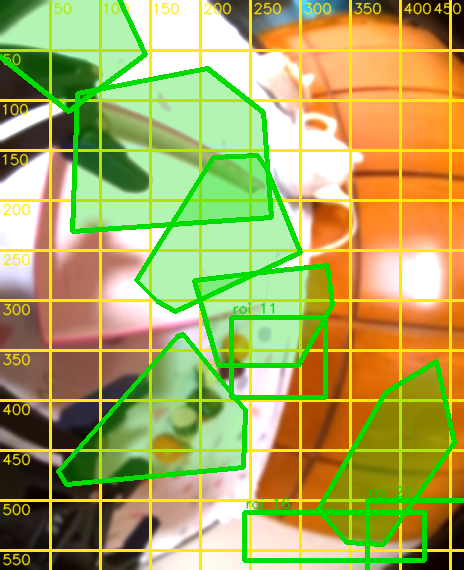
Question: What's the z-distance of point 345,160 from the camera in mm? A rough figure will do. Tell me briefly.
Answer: Approximately 333 millimetres.

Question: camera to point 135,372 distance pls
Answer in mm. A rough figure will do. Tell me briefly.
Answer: It's roughly 196 millimetres from the lens.

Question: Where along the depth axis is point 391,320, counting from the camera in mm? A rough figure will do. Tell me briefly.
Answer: Maybe 361 millimetres.

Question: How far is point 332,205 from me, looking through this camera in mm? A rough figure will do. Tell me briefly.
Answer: Approximately 474 millimetres.

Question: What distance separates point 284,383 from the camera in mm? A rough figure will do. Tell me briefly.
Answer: Roughly 484 millimetres.

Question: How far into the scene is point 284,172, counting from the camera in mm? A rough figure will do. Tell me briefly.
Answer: 390 millimetres or so.

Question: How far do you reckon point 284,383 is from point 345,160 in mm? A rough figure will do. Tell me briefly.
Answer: That's roughly 526 millimetres.

